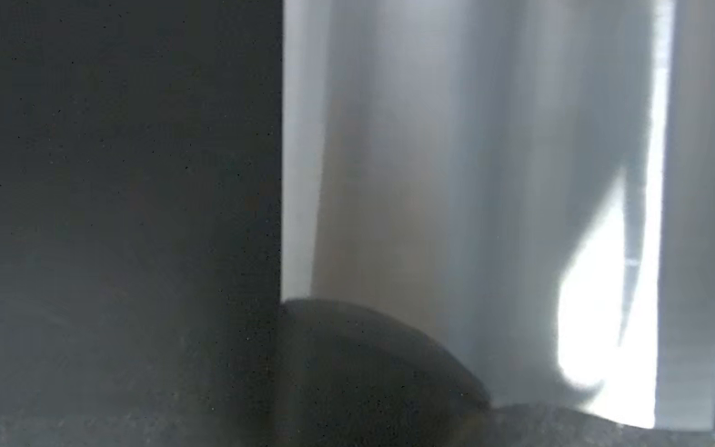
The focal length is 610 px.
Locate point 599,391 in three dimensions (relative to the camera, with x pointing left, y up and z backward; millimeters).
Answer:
(-41, -26, -108)

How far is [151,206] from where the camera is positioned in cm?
10.7

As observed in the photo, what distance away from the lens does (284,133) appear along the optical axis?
0.102 meters

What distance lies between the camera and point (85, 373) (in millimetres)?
112

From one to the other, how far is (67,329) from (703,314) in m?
0.111

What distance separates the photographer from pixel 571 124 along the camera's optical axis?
0.329 ft

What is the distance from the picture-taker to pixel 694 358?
0.352 ft

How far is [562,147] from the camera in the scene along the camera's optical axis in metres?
0.101

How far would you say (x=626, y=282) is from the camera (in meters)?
0.104

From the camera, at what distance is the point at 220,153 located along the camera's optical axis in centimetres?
10.5

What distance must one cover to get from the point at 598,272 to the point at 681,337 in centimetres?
1.8

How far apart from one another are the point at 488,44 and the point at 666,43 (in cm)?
2.8

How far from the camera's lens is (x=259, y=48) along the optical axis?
0.101 m

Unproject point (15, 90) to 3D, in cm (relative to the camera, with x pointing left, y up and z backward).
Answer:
(6.0, 2.2, -10.3)

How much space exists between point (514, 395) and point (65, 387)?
0.082 m

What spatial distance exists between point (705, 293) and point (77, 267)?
108 millimetres

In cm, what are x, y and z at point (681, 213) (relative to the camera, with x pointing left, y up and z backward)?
(-5.2, 0.2, -10.2)

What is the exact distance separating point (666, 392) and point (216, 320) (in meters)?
0.078
